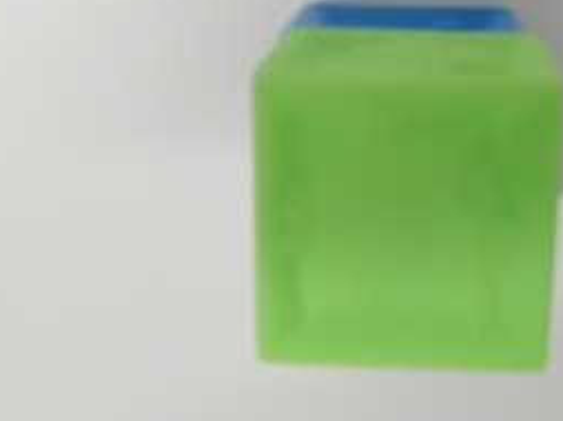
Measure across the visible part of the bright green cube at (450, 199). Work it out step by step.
Actual span ≈ 5.2 cm
Opposite edges: (258, 196), (557, 201)
Span in pixels = √((557 − 258)² + (201 − 196)²) = 299 px
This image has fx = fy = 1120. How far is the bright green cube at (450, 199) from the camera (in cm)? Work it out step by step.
Depth = focal length × actual span / span in pixels = 1120 × 5.2 / 299 = 19.5 cm
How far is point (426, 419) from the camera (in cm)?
32.0
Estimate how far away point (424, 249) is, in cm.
19.7
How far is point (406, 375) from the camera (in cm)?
31.6
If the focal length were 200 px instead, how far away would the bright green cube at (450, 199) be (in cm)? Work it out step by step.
Depth = focal length × actual span / span in pixels = 200 × 5.2 / 299 = 3.5 cm
